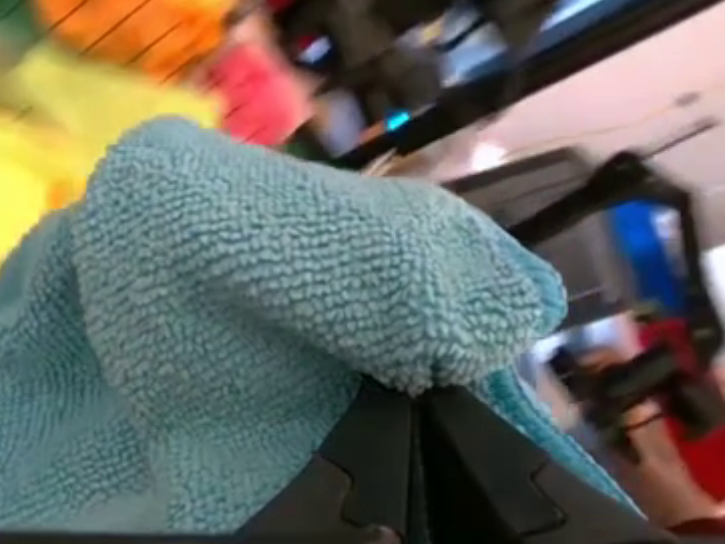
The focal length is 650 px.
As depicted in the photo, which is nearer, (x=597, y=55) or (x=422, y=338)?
(x=422, y=338)

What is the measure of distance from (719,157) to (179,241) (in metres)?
3.445

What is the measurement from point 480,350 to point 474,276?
12mm

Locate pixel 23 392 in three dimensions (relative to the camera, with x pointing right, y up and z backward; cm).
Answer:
(-6.4, -2.3, -11.8)

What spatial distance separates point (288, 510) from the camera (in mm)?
60

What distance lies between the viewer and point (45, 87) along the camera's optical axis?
1.303ft

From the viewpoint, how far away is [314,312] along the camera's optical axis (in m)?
0.092

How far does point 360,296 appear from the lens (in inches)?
3.63

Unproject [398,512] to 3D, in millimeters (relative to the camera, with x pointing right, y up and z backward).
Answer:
(3, -23, -61)

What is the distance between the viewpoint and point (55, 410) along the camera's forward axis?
0.386 feet

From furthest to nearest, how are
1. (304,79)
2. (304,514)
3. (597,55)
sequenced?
(304,79), (597,55), (304,514)

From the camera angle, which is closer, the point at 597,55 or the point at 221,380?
the point at 221,380

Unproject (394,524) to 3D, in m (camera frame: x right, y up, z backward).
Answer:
(0.003, -0.023, -0.059)

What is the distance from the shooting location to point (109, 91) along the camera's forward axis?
44.2 cm

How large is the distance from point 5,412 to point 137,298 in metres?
0.042

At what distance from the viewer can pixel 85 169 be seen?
1.253ft

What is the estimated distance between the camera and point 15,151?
33.5 cm

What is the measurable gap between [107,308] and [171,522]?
3.5 centimetres

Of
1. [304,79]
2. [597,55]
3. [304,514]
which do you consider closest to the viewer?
[304,514]

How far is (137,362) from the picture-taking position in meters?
0.101

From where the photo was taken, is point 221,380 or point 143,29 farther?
point 143,29

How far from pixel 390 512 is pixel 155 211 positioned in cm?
6.0

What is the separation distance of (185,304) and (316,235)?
2.3 cm
